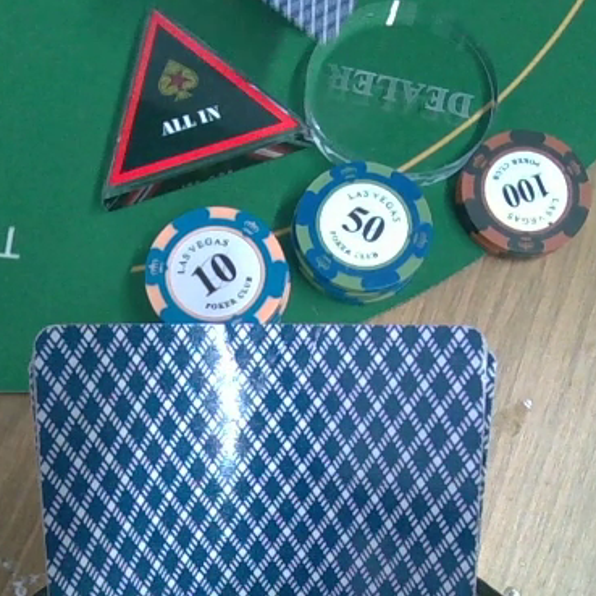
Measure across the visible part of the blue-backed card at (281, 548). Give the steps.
Real span ≈ 5.2 cm
Edges: (46, 548), (478, 548)
Apparent span = 478 − 46 = 432 px
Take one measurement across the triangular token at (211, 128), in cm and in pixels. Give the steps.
Real span ≈ 5.0 cm
Edges: (123, 107), (283, 146)
Apparent span = √((283 − 123)² + (146 − 107)²) = 165 px
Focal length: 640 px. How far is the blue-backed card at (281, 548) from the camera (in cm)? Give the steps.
Distance = focal length × real span / apparent span = 640 × 5.2 / 432 = 7.7 cm
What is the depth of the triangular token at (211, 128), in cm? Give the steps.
Distance = focal length × real span / apparent span = 640 × 5.0 / 165 = 19.4 cm
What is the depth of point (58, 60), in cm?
20.8
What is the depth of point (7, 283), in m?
0.20
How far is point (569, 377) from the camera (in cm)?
19.0
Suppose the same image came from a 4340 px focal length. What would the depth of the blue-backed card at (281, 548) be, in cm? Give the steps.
Distance = focal length × real span / apparent span = 4340 × 5.2 / 432 = 52.2 cm
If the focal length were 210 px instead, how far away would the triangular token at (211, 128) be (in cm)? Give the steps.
Distance = focal length × real span / apparent span = 210 × 5.0 / 165 = 6.4 cm
